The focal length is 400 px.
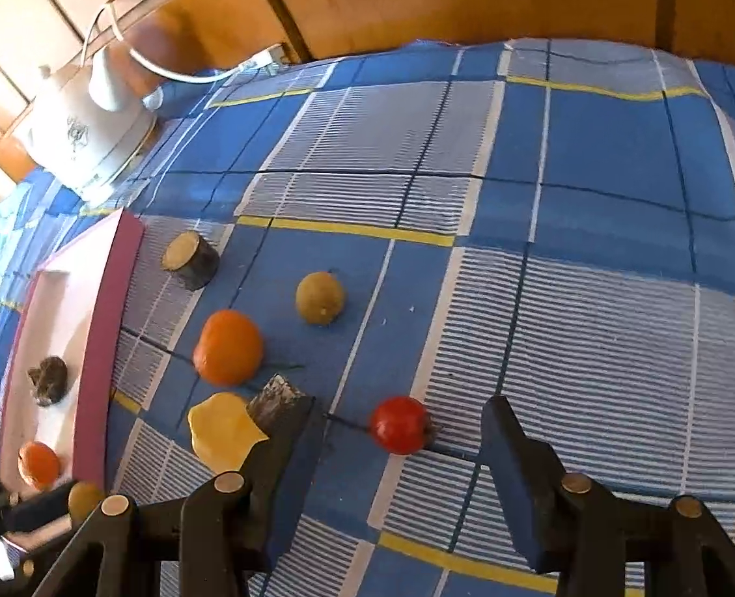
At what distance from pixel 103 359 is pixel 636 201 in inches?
14.46

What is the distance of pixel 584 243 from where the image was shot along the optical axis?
7.28 inches

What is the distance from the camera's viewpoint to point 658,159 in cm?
18.9

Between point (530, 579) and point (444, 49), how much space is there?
1.266 feet

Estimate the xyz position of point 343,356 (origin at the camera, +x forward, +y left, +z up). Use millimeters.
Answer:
(205, 13, -30)

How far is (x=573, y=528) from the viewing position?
0.198 feet

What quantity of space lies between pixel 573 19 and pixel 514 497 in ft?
1.234

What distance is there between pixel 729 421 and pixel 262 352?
0.778ft

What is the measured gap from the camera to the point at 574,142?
0.708 feet

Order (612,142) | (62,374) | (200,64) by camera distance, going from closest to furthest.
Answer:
(612,142) → (62,374) → (200,64)

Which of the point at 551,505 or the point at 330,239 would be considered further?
the point at 330,239

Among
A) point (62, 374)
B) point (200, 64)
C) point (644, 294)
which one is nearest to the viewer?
point (644, 294)

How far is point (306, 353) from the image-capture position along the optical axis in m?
0.213

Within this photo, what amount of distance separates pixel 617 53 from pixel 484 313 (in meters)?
0.265

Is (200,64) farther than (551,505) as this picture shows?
Yes

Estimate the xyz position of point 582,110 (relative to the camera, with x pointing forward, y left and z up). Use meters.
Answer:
(0.225, -0.146, 0.131)

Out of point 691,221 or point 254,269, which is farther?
point 254,269

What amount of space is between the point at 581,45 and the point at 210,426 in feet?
1.276

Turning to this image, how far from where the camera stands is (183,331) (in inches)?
9.97

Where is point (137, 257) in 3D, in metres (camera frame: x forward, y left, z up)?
(0.311, 0.204, 0.036)

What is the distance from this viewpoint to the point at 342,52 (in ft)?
1.267

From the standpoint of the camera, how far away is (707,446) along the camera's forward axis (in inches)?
4.69

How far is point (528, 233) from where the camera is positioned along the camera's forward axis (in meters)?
0.199
